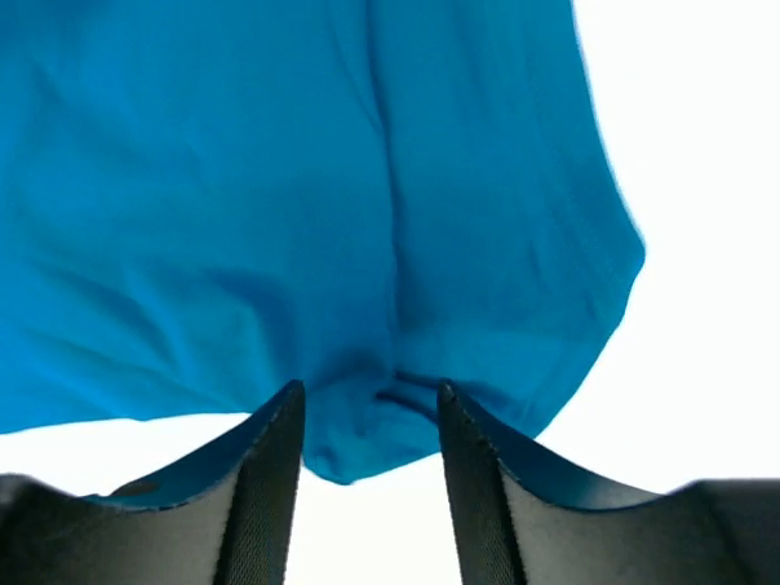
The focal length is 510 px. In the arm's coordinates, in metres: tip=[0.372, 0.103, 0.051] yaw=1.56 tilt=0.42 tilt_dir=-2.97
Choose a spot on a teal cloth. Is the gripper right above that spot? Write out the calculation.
Teal cloth: pixel (221, 200)
Where the gripper would land: (379, 335)
Error right in the picture ≈ -0.048 m
Error up in the picture ≈ 0.045 m
Picture right, in the arm's axes = (cos(yaw), sin(yaw)) = (cos(1.56), sin(1.56)) = (0.011, 1.000)
Picture up, in the arm's axes = (-sin(yaw), cos(yaw)) = (-1.000, 0.011)
Move = error right × picture right + error up × picture up = -0.048 × (0.011, 1.000) + 0.045 × (-1.000, 0.011) = (-0.046, -0.048) m
New position = tip + move = (0.372, 0.103) + (-0.046, -0.048) = (0.326, 0.055) m
Length of the move = √((-0.046)² + (-0.048)²) = 0.066 m
Lined up (within 0.02 m)? 0.066 ≥ 0.02, so no
